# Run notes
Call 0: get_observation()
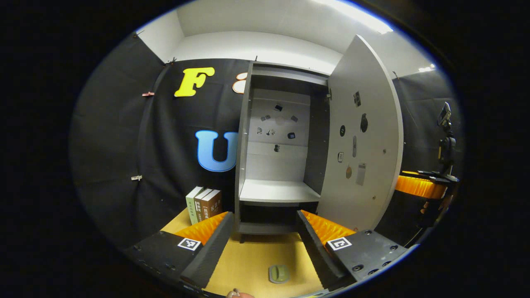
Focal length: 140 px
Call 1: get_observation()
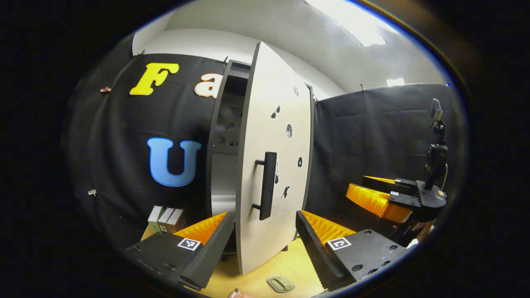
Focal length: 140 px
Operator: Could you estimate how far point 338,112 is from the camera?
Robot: 41.7in
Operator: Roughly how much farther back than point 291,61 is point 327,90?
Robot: 13.8in
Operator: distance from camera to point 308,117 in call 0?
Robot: 30.7in
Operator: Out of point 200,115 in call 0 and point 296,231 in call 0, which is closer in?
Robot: point 296,231 in call 0
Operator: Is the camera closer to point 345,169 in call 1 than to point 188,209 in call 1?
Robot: no
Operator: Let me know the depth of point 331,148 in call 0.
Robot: 18.7in
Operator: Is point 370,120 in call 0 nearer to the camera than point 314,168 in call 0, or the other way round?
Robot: point 370,120 in call 0
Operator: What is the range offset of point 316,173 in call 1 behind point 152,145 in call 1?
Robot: 23.9in
